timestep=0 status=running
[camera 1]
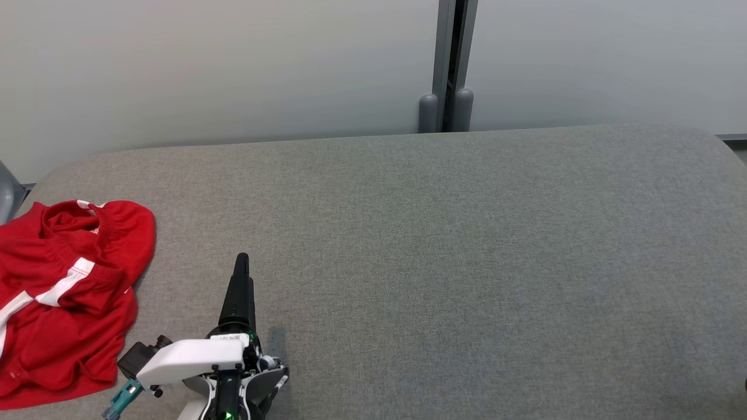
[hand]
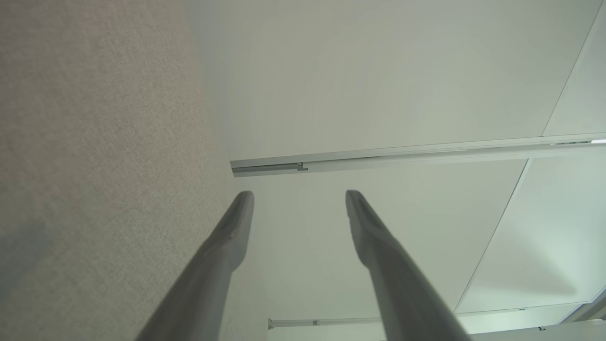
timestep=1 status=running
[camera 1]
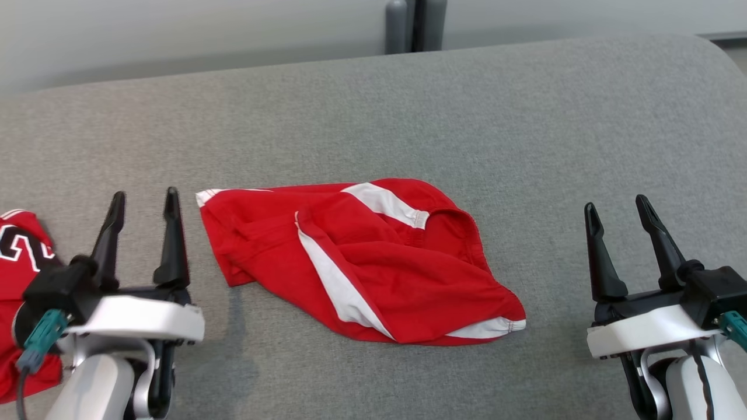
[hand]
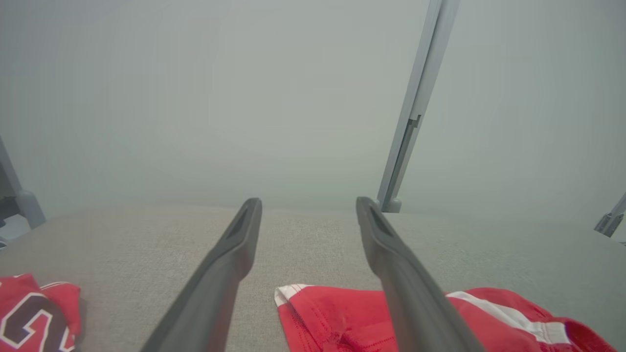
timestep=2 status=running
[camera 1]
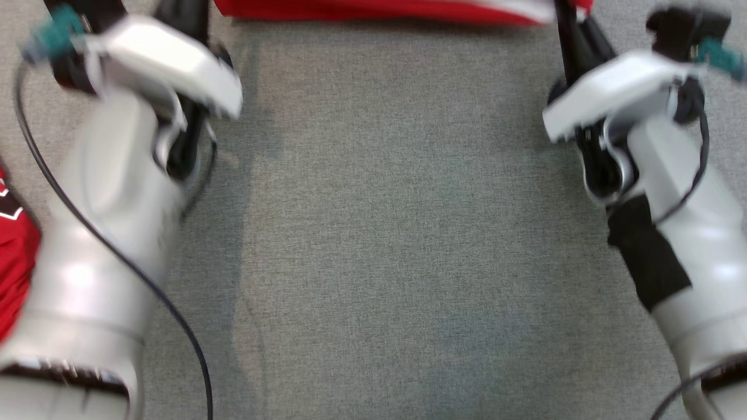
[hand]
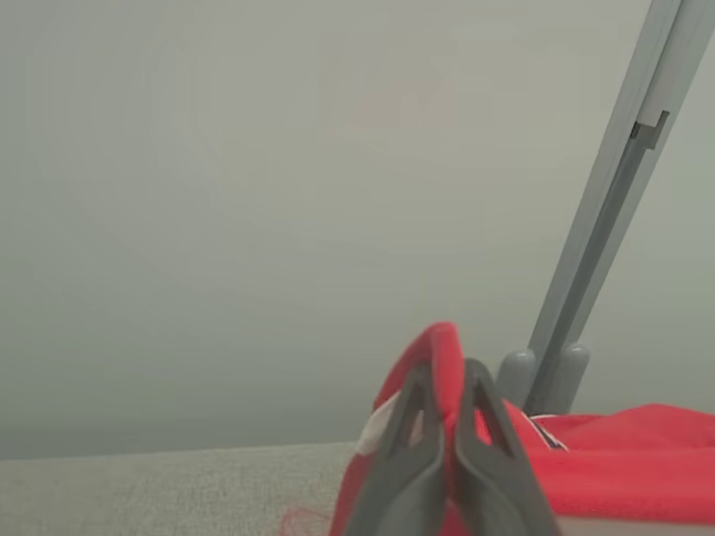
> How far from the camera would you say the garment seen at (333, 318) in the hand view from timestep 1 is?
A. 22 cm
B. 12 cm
A
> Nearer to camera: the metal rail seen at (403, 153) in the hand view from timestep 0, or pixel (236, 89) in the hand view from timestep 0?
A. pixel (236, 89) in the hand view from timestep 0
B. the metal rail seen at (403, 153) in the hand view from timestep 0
A
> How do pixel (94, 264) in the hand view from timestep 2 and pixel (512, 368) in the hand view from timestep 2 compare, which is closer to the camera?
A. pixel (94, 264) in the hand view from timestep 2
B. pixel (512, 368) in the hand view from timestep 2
A
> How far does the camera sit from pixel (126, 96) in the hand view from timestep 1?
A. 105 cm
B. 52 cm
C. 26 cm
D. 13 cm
B
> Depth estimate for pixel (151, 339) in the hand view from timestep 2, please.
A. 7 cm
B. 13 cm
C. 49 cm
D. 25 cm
C
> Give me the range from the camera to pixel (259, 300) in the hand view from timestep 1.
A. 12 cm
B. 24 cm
B
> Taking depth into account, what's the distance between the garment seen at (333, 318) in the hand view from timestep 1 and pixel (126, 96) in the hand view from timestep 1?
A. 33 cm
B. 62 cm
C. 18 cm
B
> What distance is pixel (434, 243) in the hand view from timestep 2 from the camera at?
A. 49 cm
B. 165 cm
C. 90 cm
A
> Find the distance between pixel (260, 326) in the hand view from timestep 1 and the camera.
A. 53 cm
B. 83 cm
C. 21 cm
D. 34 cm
C
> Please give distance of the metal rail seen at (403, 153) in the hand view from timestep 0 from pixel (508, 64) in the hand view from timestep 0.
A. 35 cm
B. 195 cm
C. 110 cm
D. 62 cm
A
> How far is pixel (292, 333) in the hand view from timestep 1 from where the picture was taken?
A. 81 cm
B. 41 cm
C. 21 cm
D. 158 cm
C
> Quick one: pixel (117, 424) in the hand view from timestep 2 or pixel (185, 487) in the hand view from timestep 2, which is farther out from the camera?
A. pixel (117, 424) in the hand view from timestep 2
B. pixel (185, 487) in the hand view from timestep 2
A
